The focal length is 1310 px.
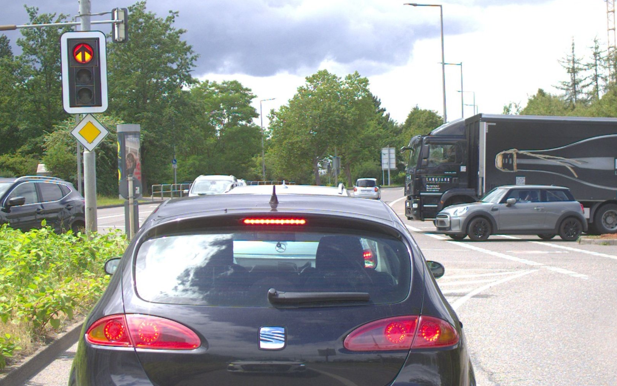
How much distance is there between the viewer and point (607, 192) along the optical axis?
38247 mm

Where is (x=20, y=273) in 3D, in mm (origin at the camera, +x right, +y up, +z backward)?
(-2772, -763, -12572)

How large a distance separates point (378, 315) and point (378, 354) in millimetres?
160

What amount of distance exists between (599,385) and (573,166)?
94.3ft

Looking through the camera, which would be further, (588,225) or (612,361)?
(588,225)

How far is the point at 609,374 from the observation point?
10.6 metres

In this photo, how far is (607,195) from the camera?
125 ft

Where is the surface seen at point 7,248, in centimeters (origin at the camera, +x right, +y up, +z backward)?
(-365, -67, -1587)

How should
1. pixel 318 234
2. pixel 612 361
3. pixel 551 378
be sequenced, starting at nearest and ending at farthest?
pixel 318 234 → pixel 551 378 → pixel 612 361

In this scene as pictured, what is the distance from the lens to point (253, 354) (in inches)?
199

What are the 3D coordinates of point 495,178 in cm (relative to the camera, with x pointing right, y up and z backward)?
(552, 41, -3888)

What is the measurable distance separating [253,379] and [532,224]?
28997 mm

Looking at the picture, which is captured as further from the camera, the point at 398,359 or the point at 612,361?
the point at 612,361

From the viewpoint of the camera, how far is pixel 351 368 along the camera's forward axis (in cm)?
514

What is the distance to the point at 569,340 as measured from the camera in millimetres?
12863

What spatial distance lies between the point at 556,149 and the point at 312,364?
111ft

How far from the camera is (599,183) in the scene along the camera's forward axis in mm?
38187

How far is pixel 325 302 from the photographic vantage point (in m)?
5.69

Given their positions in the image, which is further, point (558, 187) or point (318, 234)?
point (558, 187)

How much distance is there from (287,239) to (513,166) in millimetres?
33284

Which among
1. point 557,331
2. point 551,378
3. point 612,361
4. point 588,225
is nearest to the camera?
point 551,378

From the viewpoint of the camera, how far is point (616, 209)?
1513 inches

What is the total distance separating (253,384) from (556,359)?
7.11 metres
